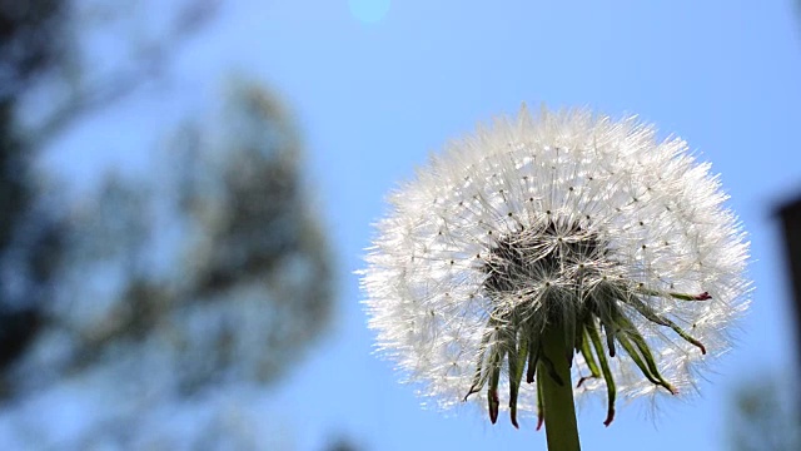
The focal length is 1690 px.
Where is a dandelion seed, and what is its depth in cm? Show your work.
Location: (557, 266)
Endpoints: (366, 288), (745, 243)
Size in the image = √((745 − 366)² + (288 − 243)²) = 382 px
True size ≈ 4.5 cm
Depth = focal length × true size ÷ size in the image = 1690 × 4.5 ÷ 382 = 19.9 cm
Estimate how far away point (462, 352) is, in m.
0.201
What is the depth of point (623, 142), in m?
0.202
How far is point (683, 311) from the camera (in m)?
0.198
